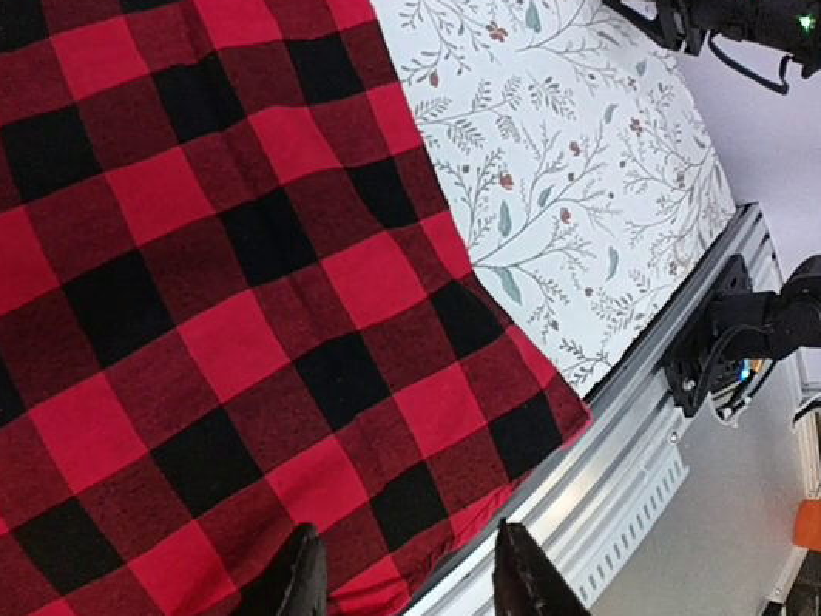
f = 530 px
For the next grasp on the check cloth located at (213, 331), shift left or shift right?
left

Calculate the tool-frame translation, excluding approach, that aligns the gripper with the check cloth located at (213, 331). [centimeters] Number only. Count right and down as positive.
-9.0, 3.3

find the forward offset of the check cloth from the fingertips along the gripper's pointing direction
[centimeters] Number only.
13.3

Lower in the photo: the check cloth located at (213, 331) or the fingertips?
the fingertips

